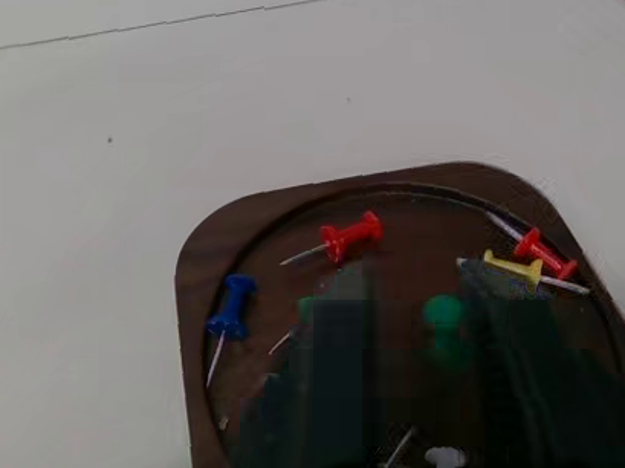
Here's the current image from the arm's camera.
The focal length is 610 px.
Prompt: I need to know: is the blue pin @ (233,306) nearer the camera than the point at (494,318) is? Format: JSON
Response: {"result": false}

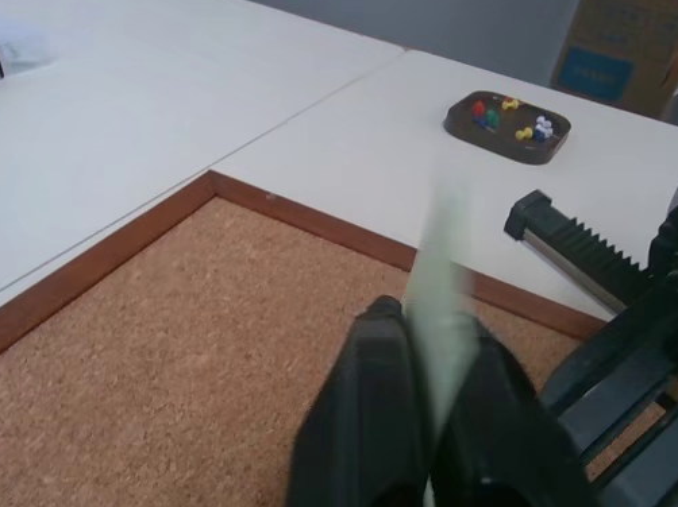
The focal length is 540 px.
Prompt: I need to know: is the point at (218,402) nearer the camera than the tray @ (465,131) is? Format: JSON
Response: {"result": true}

